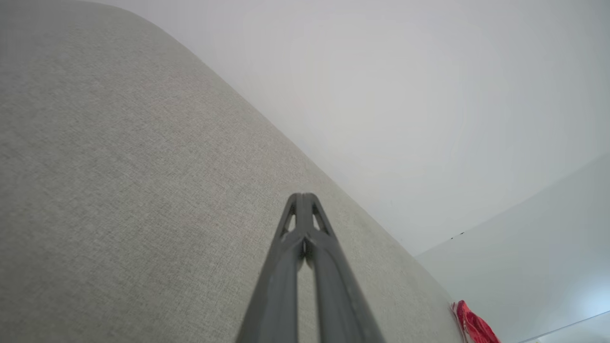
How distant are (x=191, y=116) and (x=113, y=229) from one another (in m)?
0.169

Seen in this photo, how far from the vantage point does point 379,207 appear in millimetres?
772

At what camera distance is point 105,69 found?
247 mm

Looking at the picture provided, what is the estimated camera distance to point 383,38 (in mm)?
517

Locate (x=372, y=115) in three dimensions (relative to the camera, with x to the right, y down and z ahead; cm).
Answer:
(17.6, -12.8, 61.4)

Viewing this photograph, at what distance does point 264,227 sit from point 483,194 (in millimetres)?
747

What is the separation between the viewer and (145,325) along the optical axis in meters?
0.143

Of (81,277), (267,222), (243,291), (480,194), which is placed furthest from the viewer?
(480,194)

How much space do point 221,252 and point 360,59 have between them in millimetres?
510

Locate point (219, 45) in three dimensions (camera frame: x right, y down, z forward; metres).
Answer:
(-0.203, -0.284, 0.556)

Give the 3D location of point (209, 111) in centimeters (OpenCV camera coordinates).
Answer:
(-13.2, -7.3, 32.5)

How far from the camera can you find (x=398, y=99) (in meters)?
0.586

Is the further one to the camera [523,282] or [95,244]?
[523,282]

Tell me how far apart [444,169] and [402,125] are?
19.8cm

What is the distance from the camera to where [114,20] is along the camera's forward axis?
323 millimetres

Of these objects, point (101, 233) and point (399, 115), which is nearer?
point (101, 233)

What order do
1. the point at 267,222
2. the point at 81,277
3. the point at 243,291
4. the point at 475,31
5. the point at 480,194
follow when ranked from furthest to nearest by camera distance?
the point at 480,194
the point at 475,31
the point at 267,222
the point at 243,291
the point at 81,277

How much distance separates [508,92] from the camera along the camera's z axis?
54.8 cm

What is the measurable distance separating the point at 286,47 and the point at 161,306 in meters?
0.544

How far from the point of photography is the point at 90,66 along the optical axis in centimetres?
23.5

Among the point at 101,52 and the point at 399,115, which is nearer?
the point at 101,52

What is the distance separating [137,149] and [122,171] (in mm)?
29

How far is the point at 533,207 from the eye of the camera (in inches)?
28.33
